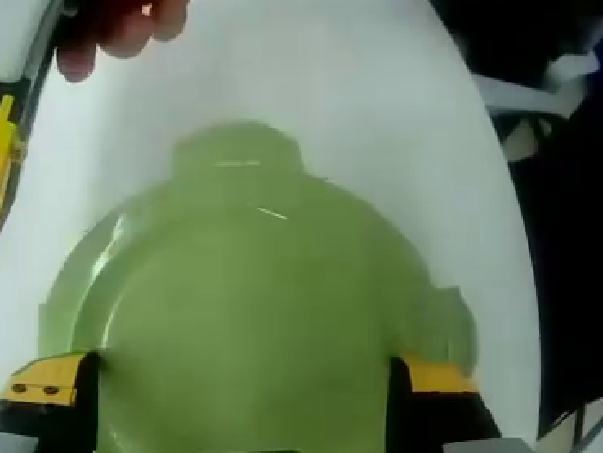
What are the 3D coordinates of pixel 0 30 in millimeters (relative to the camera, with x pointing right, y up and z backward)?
(-75, 52, -53)

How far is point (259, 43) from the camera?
254 millimetres

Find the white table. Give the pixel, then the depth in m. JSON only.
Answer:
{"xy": [384, 69], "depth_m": 0.270}

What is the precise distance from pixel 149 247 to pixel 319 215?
6.8cm

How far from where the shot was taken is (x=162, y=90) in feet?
0.739

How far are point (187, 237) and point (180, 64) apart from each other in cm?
17.7

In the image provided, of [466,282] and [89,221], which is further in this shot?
[466,282]

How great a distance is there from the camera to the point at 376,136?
245 millimetres

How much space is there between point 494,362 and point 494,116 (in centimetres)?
32.4

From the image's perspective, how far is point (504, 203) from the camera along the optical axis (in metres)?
0.252

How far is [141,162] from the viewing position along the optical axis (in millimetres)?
206

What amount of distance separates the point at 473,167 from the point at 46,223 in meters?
0.319

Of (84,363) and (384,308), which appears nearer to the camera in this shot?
(84,363)

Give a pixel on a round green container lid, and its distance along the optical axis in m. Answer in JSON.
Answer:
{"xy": [245, 331], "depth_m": 0.120}

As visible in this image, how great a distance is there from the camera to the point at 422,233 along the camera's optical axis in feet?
0.751

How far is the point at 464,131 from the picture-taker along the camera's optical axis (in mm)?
266

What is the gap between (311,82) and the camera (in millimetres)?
250

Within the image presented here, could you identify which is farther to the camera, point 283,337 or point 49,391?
point 283,337

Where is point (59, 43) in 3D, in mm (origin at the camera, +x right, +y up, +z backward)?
(-85, 69, -91)
